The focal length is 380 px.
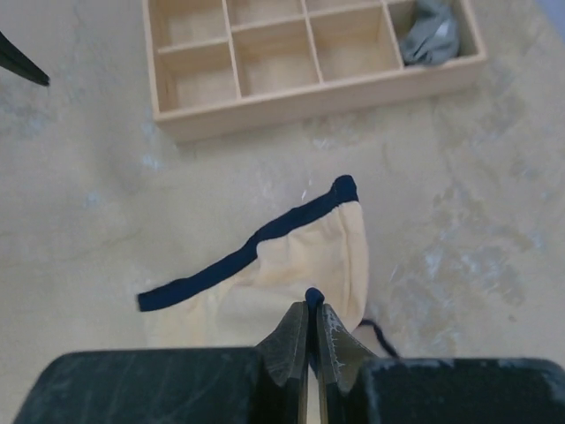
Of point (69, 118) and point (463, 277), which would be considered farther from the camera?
point (69, 118)

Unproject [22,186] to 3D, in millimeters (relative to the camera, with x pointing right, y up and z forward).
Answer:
(-265, 26, 417)

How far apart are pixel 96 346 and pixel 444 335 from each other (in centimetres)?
32.1

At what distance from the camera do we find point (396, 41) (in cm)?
34.9

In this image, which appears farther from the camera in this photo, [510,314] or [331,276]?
[510,314]

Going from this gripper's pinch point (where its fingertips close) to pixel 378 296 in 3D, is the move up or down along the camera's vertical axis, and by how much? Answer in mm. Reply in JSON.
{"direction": "down", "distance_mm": 40}

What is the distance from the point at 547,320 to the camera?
324mm

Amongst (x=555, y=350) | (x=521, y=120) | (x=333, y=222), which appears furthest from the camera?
(x=521, y=120)

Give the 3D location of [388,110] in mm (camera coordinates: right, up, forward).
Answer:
(111, 105, 390)

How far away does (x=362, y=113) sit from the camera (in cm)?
39.3

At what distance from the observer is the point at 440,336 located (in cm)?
33.3

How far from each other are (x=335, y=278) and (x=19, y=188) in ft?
1.203

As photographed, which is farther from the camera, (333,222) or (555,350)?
(555,350)

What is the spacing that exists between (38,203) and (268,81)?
0.266 metres

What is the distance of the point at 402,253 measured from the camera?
0.355 metres

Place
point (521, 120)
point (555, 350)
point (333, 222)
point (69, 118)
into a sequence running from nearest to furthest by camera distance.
point (333, 222) → point (555, 350) → point (521, 120) → point (69, 118)

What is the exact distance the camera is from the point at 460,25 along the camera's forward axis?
0.350m

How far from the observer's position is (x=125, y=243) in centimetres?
38.9

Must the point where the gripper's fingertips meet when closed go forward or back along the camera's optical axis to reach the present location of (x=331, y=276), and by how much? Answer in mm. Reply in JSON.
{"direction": "forward", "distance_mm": 66}

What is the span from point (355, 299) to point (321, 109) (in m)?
0.231

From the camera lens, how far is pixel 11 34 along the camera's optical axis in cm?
46.5

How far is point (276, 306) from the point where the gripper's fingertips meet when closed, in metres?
0.078

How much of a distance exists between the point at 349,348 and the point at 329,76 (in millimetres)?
360

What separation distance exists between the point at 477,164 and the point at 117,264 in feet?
1.203

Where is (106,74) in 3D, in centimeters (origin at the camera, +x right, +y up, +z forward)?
(-19.1, 15.0, 43.8)

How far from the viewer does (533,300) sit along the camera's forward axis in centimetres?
33.0

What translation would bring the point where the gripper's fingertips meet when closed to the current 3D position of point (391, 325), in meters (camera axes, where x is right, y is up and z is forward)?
(0.088, -0.066, 0.196)
